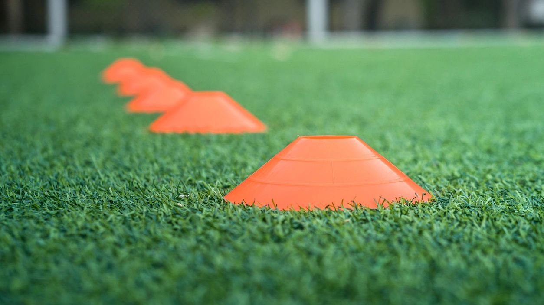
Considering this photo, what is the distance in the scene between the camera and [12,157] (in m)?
2.22

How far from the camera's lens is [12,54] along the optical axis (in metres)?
10.8

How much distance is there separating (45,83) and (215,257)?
5.26 meters

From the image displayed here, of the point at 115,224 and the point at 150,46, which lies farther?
the point at 150,46

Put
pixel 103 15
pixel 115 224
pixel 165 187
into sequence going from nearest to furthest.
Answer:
pixel 115 224 → pixel 165 187 → pixel 103 15

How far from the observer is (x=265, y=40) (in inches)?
658

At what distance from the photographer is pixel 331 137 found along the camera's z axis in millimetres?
1640

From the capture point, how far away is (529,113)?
3553mm

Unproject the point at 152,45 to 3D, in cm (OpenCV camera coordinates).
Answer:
(-246, -220, 1384)

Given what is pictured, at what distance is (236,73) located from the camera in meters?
7.27

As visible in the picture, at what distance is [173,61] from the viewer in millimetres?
9297

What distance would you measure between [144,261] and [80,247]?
16 centimetres

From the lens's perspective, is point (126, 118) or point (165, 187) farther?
point (126, 118)

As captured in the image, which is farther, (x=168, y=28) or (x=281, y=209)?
(x=168, y=28)

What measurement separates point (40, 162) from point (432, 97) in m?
3.12

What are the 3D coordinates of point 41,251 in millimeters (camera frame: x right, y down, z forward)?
(-405, 175, 1187)

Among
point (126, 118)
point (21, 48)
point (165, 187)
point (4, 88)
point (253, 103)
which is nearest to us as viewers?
point (165, 187)

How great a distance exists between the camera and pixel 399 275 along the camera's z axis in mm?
1062

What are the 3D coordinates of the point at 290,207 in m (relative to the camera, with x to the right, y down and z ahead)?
(0.04, 0.12, 1.46)

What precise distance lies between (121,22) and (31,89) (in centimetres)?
1153

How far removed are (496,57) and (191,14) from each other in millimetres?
10029

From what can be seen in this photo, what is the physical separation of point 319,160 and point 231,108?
1.47 m

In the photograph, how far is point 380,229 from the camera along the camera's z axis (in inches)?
52.1
